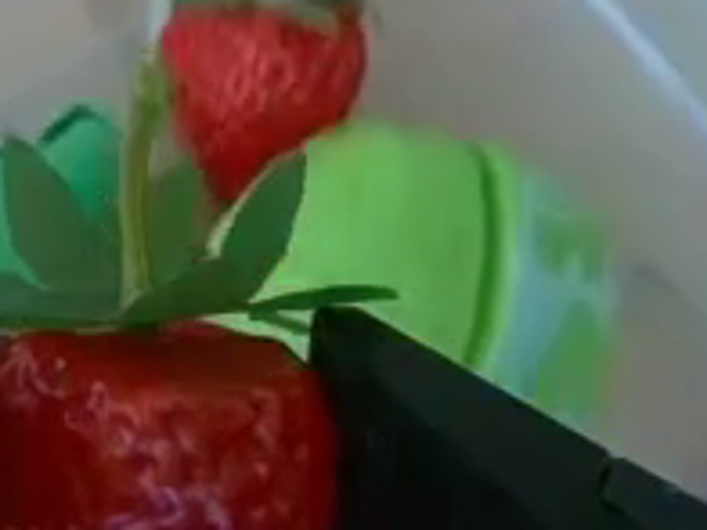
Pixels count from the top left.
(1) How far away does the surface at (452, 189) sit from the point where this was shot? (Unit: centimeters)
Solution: 15.7 cm
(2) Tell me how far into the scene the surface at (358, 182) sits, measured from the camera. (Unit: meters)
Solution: 0.159 m
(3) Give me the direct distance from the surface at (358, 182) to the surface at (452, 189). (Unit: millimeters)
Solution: 12 mm
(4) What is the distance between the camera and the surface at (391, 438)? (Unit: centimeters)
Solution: 8.9 cm
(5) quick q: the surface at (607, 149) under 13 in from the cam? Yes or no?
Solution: Yes
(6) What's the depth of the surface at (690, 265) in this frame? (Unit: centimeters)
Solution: 20.5 cm
